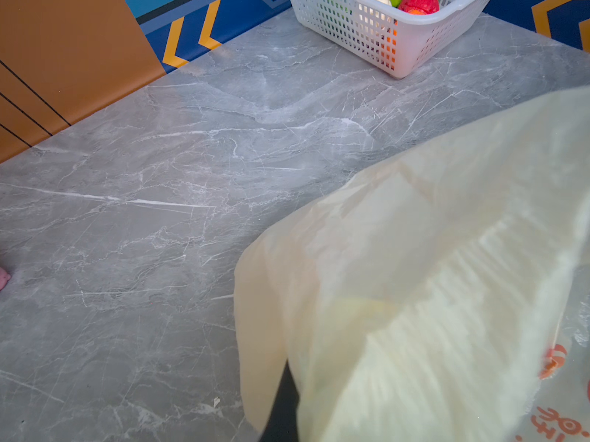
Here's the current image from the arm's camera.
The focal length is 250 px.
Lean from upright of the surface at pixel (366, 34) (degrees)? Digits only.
15
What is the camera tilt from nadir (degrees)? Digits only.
28
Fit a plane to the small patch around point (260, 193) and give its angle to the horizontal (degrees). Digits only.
0
